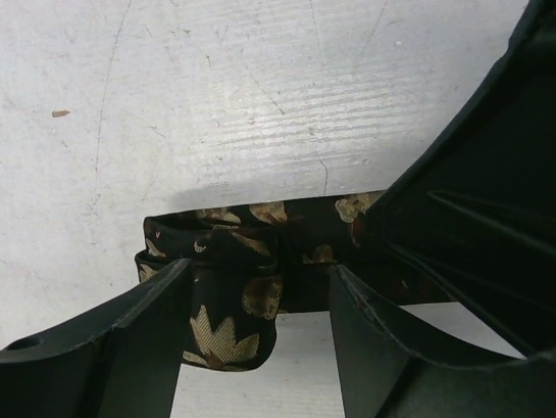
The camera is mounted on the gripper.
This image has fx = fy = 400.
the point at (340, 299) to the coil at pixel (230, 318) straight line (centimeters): 5.8
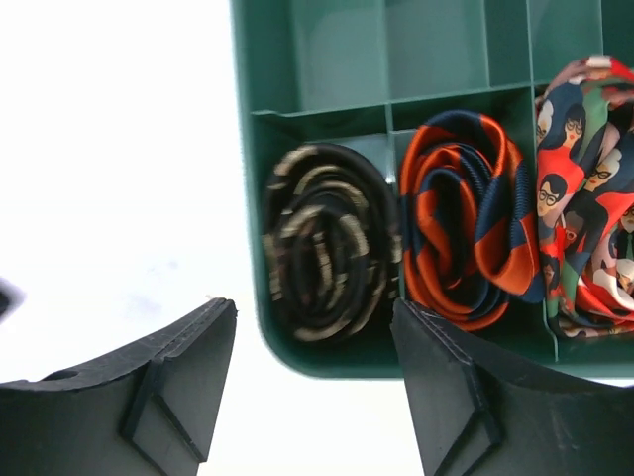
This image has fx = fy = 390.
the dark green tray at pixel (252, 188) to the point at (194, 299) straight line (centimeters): 13.4
